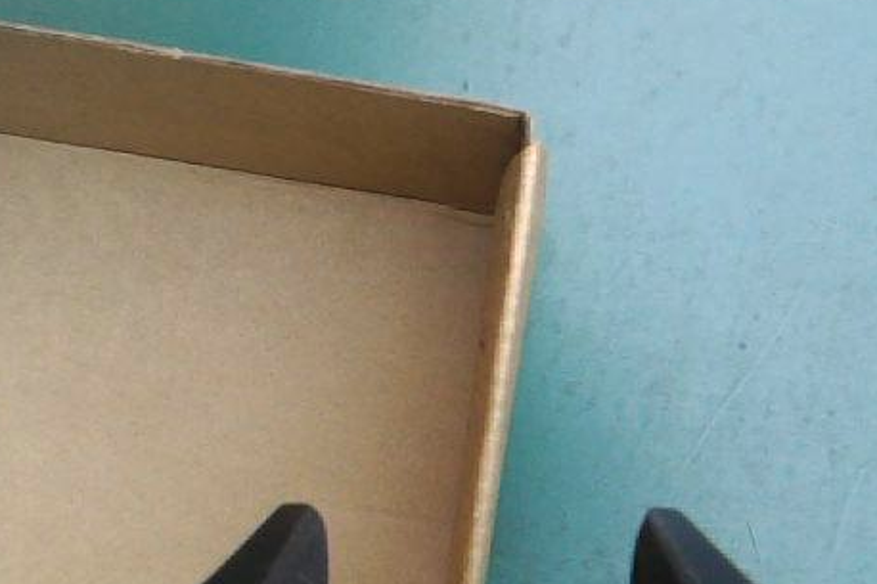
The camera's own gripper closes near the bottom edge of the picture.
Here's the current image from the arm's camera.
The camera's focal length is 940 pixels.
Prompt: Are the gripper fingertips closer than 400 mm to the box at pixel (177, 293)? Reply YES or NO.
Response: YES

